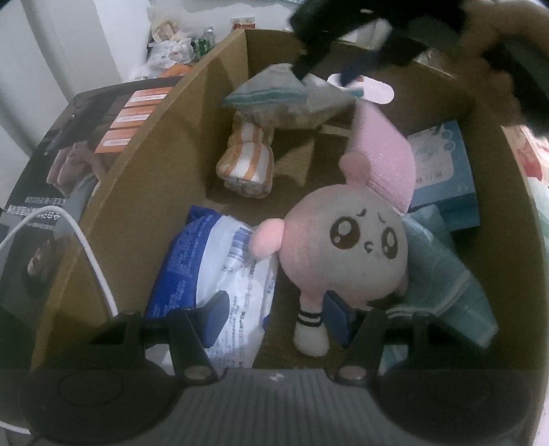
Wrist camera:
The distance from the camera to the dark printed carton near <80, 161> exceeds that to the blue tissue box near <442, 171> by 13.6cm.
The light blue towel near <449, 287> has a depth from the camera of 15.0cm.
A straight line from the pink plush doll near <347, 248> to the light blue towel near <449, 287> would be 8.3cm long.
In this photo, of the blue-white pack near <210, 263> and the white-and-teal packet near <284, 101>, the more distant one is the white-and-teal packet.
